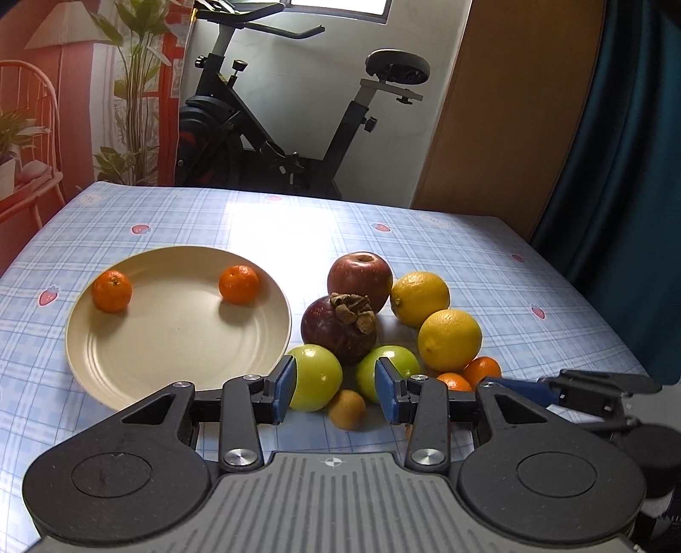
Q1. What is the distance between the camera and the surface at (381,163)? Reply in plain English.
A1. Depth: 1177 mm.

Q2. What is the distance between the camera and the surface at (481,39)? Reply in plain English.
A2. Depth: 440 mm.

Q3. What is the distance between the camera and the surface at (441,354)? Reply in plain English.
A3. Depth: 236 mm.

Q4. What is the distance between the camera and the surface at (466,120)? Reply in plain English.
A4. Depth: 551 mm.

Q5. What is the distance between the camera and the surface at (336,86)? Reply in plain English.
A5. Depth: 1056 mm.

